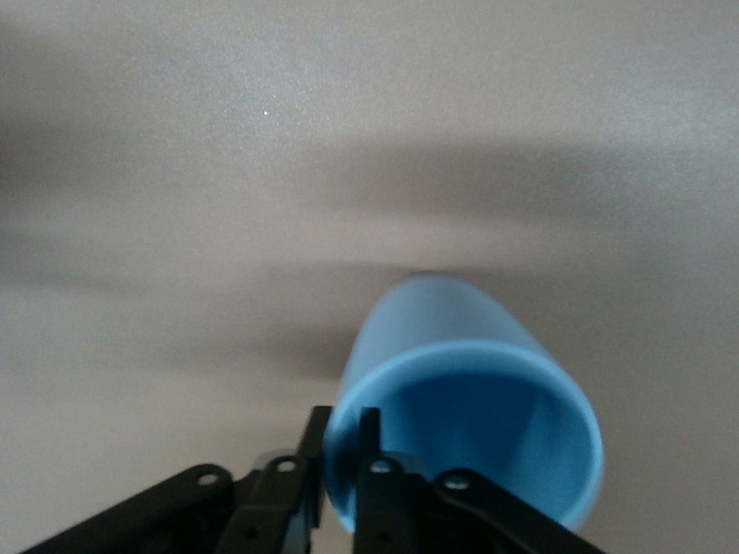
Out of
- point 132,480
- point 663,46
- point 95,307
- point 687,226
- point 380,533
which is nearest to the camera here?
point 380,533

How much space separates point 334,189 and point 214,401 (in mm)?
133

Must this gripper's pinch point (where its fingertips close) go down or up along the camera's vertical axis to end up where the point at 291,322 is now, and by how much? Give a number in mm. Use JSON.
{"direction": "up", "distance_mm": 42}

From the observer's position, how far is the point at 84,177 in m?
0.209

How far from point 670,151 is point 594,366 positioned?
0.108m

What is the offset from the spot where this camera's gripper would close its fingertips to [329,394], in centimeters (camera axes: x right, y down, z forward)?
(-1.3, -0.2, 7.5)

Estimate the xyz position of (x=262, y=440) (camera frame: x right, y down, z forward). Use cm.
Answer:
(-6.2, 8.9, 25.0)

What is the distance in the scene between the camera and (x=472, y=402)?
20.6 cm

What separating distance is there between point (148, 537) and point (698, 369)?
254 millimetres

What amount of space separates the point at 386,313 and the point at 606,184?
4.61 inches

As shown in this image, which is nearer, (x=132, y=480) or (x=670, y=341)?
(x=670, y=341)

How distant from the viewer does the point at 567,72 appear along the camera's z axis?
0.620 ft

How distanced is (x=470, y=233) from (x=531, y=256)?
0.032 metres

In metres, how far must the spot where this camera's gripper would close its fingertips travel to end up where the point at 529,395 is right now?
0.076

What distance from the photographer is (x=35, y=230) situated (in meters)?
0.217

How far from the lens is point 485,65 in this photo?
189mm

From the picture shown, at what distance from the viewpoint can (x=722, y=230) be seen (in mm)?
207

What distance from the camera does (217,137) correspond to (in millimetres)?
202

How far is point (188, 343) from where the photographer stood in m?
0.233

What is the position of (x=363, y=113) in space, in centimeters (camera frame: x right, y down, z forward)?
(-0.4, -7.4, 19.7)

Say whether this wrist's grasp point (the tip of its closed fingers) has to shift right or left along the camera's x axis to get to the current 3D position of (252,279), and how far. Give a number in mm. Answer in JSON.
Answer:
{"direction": "left", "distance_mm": 49}

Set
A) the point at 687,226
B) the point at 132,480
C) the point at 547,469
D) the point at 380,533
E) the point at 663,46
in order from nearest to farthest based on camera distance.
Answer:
1. the point at 380,533
2. the point at 547,469
3. the point at 663,46
4. the point at 687,226
5. the point at 132,480

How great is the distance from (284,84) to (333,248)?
7.6cm

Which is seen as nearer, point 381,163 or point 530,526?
point 530,526

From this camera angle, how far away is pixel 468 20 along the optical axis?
0.184 m

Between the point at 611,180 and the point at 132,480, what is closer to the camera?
the point at 611,180

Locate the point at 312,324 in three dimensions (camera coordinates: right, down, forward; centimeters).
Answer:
(-3.1, 2.2, 22.8)
